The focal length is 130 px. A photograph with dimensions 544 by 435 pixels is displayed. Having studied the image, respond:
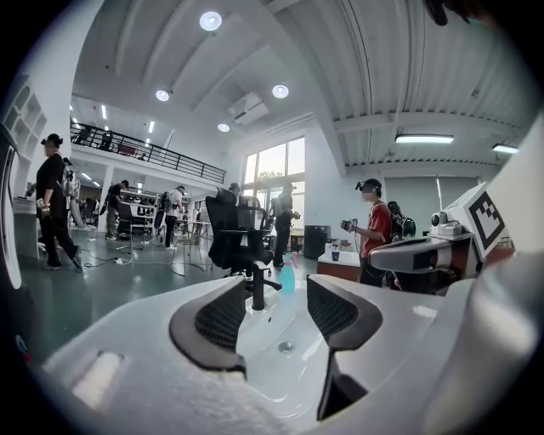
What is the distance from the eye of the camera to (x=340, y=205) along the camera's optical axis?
3.380 m

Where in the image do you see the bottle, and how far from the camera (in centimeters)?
(288, 275), 55.8 centimeters

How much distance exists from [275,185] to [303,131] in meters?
2.384

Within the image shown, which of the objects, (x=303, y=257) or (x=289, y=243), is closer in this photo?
(x=303, y=257)

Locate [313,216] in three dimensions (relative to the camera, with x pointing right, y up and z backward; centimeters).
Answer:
(120.7, -5.2, -378.0)

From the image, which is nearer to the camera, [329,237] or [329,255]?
[329,255]

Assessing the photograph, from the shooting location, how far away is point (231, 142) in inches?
233.60

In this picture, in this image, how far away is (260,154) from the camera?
5.508m

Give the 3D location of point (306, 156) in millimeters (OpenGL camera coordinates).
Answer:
(1134, 1985, -4107)

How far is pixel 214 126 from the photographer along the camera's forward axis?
511.0 cm

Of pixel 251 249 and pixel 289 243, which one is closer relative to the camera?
pixel 251 249

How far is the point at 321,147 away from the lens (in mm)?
3807

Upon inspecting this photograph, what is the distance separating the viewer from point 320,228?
308.7 cm

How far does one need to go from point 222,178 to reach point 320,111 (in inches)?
232.24

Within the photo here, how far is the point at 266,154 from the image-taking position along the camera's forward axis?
5317 mm

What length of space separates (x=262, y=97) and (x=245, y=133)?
1941 mm

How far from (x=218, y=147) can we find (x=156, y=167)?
3283 mm

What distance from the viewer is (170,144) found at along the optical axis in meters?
4.115
